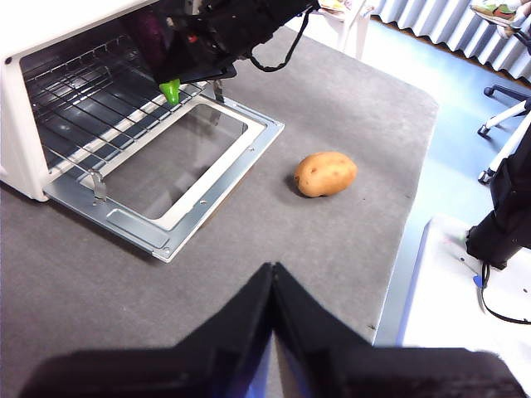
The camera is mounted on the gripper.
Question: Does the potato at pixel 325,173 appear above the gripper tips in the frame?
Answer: Yes

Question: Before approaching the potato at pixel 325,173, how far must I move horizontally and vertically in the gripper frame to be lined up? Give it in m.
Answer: Right 0.073 m and down 0.077 m

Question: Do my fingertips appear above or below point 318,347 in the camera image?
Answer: Above

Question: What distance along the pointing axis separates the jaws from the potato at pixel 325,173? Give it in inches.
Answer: 15.4 in

